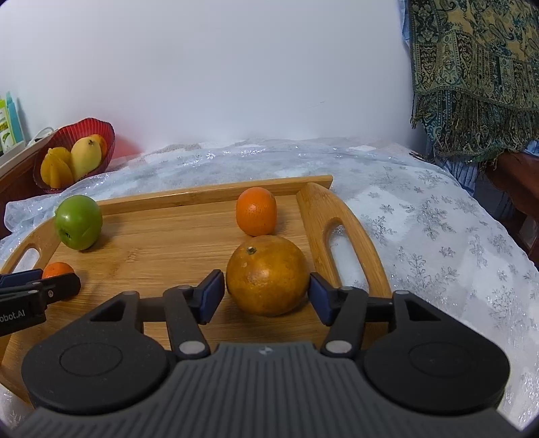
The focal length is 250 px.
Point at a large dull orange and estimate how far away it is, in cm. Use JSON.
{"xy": [266, 270], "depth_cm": 11.9}
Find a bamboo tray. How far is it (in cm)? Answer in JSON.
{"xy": [161, 241], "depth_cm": 22.9}
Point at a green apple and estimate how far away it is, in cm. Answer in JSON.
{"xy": [77, 218], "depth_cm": 19.9}
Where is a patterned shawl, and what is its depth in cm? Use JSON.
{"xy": [457, 73], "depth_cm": 32.5}
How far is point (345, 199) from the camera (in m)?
0.283
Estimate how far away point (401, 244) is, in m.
0.214
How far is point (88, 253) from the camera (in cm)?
21.9
